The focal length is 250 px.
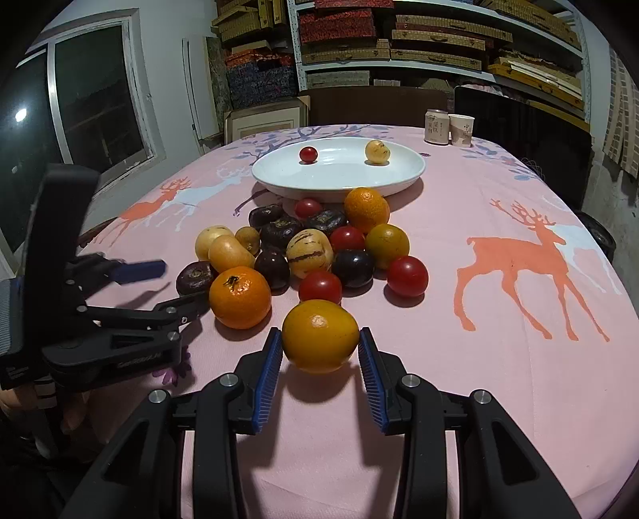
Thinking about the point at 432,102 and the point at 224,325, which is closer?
the point at 224,325

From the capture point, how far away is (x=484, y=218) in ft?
0.81

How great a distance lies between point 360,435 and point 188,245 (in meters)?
0.26

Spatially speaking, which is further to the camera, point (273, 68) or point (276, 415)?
point (273, 68)

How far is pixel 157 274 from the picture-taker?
195 mm

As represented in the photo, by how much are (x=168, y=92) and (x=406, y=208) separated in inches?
65.17

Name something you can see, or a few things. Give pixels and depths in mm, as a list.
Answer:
- pink tablecloth [499,359]: 125 mm
- yellow-orange round fruit [320,335]: 106 mm

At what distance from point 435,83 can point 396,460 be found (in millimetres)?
1643

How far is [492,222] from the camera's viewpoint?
240mm

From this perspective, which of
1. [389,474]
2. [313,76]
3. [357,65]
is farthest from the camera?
[313,76]

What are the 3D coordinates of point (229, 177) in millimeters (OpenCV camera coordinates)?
(-178, -184, 427)

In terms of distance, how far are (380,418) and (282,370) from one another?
91 mm

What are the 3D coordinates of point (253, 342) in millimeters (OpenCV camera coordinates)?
(-47, 48, 161)

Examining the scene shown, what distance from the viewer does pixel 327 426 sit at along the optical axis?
11.4cm

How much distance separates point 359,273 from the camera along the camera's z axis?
0.18m

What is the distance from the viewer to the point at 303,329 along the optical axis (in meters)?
0.11

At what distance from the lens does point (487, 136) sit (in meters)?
0.96

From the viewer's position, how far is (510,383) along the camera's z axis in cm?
11.1
